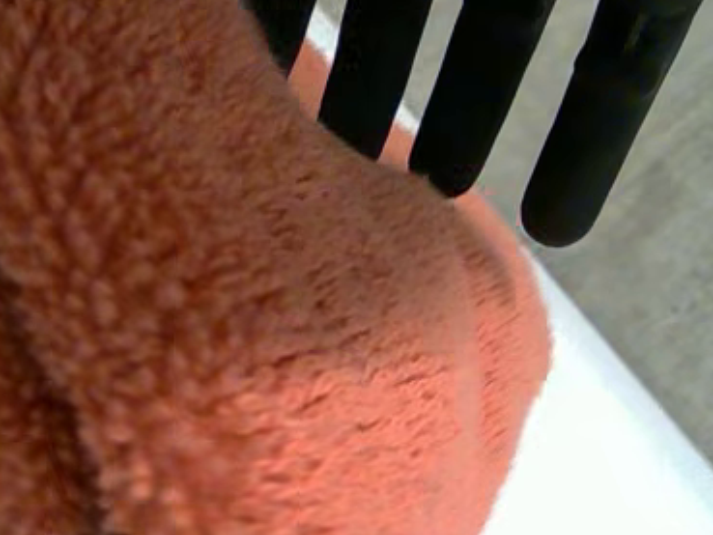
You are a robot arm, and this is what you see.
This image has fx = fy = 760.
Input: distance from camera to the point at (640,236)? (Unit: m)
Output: That's 0.622 m.
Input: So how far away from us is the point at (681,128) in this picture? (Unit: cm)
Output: Around 61.2 cm.
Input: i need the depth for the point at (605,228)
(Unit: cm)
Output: Maybe 63.6 cm.
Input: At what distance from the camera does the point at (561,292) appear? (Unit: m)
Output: About 0.645 m.
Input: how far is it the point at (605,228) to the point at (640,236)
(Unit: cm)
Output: Looks like 2.7 cm.
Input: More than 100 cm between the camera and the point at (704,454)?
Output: No.
